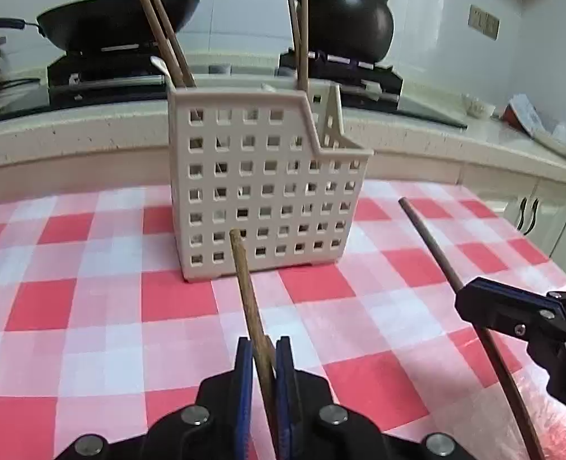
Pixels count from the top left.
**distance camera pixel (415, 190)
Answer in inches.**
19.7

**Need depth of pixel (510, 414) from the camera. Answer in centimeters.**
18.1

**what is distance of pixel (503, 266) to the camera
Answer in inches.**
13.8

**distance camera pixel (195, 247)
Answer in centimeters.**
24.6

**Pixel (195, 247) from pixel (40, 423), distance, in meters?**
0.162

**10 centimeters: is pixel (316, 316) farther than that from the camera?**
Yes.

